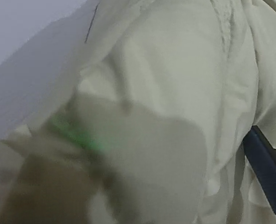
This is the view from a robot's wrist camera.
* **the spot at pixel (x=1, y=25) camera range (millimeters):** 115
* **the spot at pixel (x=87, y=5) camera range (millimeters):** 150
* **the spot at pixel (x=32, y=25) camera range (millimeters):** 127
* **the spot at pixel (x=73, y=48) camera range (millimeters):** 142
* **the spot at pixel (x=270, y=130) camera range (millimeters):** 123
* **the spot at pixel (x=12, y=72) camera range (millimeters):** 119
